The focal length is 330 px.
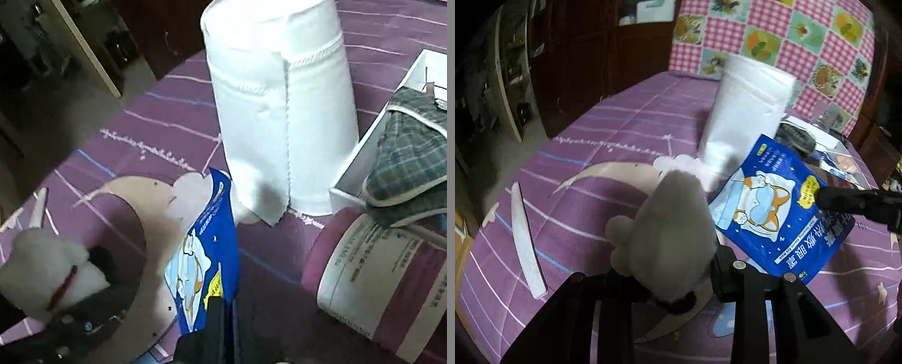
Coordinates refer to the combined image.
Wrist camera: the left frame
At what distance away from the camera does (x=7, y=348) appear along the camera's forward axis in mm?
124

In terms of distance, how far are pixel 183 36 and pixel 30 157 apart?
149.5 centimetres

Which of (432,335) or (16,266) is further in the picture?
(16,266)

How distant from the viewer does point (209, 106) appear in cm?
37.1

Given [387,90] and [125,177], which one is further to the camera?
[125,177]

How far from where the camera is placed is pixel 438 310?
103 millimetres

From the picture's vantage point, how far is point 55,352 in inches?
5.00

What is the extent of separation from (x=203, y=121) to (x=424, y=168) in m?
0.26

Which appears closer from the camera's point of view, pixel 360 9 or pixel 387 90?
pixel 387 90

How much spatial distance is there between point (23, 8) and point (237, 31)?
11.604 feet

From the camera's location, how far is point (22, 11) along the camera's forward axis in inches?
99.85

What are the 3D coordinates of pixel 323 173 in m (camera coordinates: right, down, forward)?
(0.061, -0.006, 0.194)

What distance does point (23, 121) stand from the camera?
101.96 inches

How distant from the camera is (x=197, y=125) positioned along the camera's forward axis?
1.159ft

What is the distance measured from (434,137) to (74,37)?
82.11 inches

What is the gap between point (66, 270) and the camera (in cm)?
17.0

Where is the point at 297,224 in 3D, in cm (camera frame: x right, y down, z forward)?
(5.2, 2.9, 22.2)
